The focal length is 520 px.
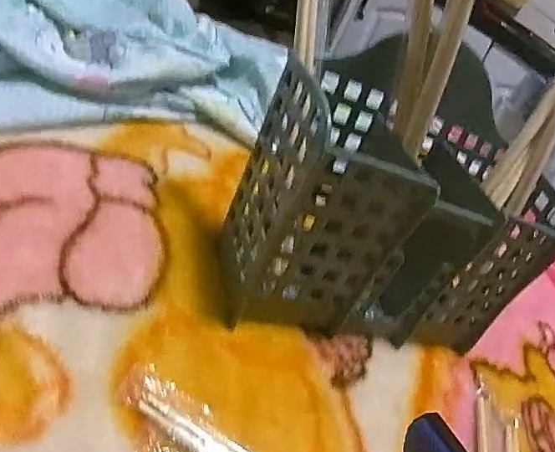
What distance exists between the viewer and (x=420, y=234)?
0.260m

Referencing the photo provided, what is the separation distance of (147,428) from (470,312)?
0.207 m

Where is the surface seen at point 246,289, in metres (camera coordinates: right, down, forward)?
(-0.015, 0.030, 0.248)

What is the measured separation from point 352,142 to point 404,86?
4.9cm

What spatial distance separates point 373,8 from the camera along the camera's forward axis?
1.446 m

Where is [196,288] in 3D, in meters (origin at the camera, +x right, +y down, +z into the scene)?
(-0.042, 0.032, 0.265)

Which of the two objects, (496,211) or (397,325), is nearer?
(496,211)

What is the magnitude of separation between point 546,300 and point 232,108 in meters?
0.341

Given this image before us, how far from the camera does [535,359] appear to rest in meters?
0.366

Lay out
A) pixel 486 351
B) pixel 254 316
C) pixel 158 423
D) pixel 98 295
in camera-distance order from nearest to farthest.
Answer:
1. pixel 158 423
2. pixel 98 295
3. pixel 254 316
4. pixel 486 351

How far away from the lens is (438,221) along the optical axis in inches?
9.71

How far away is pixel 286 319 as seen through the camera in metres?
0.269

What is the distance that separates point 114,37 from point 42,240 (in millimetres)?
209

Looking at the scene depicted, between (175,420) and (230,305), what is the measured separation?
77 millimetres

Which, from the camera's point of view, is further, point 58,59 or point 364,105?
point 58,59

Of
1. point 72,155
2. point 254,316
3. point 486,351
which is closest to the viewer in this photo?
point 254,316

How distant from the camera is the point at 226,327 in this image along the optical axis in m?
0.253

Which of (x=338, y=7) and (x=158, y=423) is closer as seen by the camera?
(x=158, y=423)

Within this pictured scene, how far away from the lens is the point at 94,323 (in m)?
0.219

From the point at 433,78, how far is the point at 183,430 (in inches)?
7.85

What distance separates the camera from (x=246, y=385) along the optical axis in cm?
23.0

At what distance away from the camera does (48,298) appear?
0.219m

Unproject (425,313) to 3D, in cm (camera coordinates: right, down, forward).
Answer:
(8.6, 4.8, 28.6)
